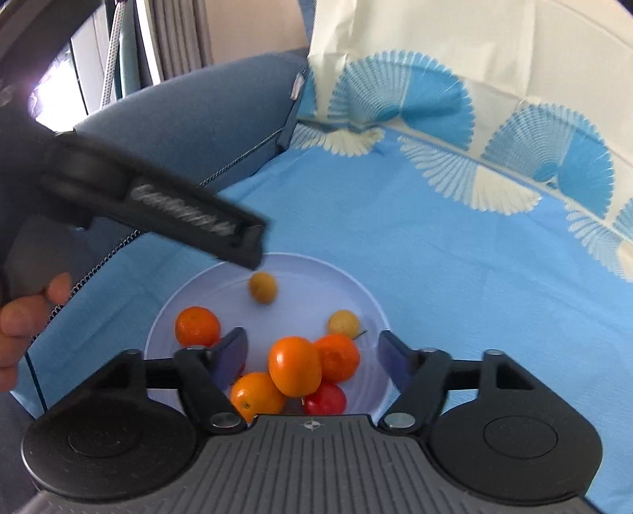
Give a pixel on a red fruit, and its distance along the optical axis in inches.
(x=326, y=399), 7 inches
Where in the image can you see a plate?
(x=190, y=293)
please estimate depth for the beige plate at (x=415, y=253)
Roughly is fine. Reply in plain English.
I don't see any beige plate in this image.
